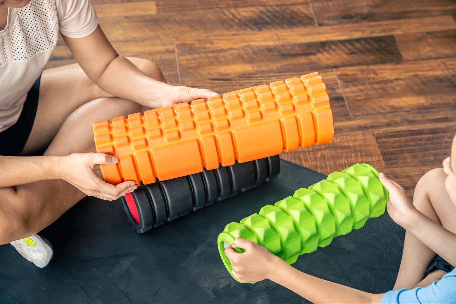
What's the camera depth reading for the white sneaker? No need to be exact. -> about 1.2 m
Find the depth of the green foam roller at (311, 215). No need to be exact. -> about 1.2 m
Compared with the black foam roller at (196, 191), is the spot at (331, 154) farther from the camera? (Y/N) -> Y
Out of the orange foam roller at (217, 130) and the spot at (348, 80), which is closer in? -> the orange foam roller at (217, 130)
Tell me how far into the scene the spot at (429, 61) sits, measured from the camera. No need to be exact. -> about 1.7 m
Work out how far the spot at (106, 16) is from the camera's viewpoint. No need to be exact. -> about 1.8 m
Taking depth into account, what's the distance between the orange foam roller at (217, 130) and the black foam roller at (196, 191)? No need to be exact. -> about 0.2 m
